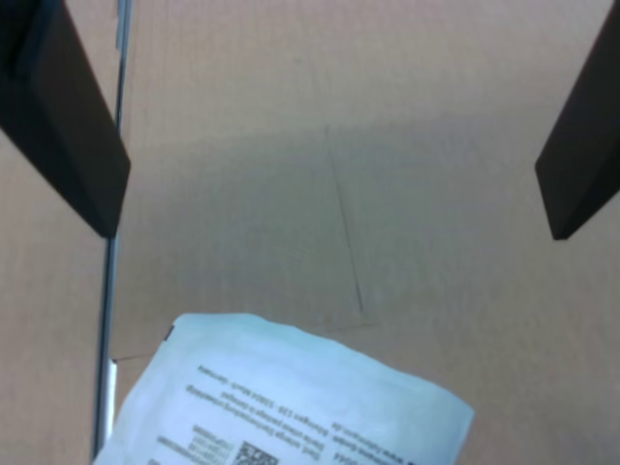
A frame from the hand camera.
Next: the packet at x=291, y=397 or point x=96, y=183, which is closer to the camera?
point x=96, y=183
Roughly how far is the packet at x=291, y=397 from point x=236, y=176 in the actual scene in centimetres? Leave out the unit.
9.8
Find the distance between point x=368, y=279 and the camera. Use centimetres. Leave out the unit.
18.1
I'm trying to figure out how much farther back point x=340, y=142 is than point x=140, y=292. Any idea in centimetres? Leave out the unit.
3.5
Tell me which of point x=184, y=53 and point x=50, y=260 is more distant from the lens.
point x=184, y=53
What's the camera's distance to point x=236, y=176 in centimetres? Leave out the unit.
20.7
